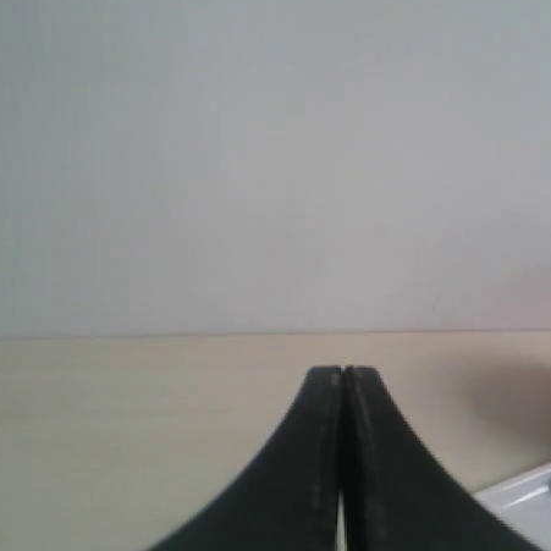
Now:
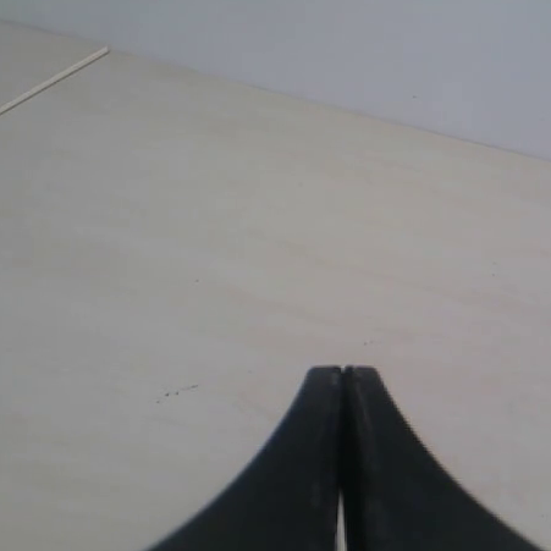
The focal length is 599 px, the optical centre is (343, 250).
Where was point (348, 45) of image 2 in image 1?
[102, 285]
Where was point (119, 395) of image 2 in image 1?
out of view
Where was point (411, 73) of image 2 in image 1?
[181, 294]
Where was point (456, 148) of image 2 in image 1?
[249, 357]
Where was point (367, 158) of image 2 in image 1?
[151, 420]
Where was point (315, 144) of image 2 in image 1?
[86, 424]
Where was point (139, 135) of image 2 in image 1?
out of view
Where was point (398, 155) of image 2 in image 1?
[187, 399]
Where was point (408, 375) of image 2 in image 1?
out of view
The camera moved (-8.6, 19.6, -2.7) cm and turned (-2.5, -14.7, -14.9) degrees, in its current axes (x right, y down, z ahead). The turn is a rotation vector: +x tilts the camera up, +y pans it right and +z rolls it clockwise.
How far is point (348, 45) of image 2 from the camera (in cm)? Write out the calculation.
Match in image 1: (102, 285)
Lens distortion: small
Without the rotation = (102, 285) rotated by (2.5, 14.7, 14.9) degrees = (268, 218)
Disparity in y = 218 − 45 = 173 px
Pixels from centre = 218 − 250 = -32 px
Depth = (focal length × move down − pixels from centre × move ahead) / disparity = (599 × 19.6 − (-32) × (-2.7)) / 173 = (11740.4 − 86.4) / 173 = 11654 / 173 = 67.4 cm
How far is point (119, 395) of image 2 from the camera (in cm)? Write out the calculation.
Match in image 1: out of view, so can't triangulate
Depth ≈ 32.2 cm
